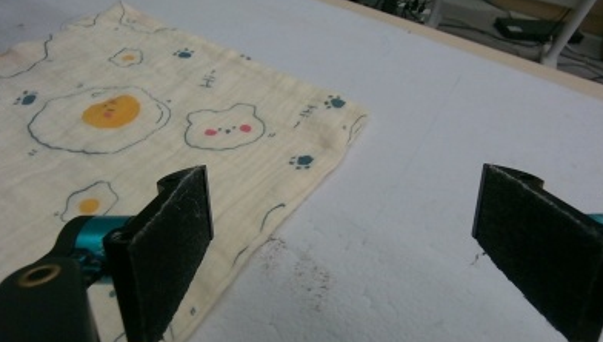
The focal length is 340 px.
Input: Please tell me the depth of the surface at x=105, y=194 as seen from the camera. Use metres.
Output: 0.192 metres.
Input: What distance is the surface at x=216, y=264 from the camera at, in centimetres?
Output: Depth: 16.8 centimetres.
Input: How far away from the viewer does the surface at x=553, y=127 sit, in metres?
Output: Roughly 0.260 metres from the viewpoint.
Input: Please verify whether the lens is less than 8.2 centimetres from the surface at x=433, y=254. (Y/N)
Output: N
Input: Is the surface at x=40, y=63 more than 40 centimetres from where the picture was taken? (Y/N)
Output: N
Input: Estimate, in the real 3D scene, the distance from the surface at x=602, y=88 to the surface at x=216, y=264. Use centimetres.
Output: approx 37.6 centimetres
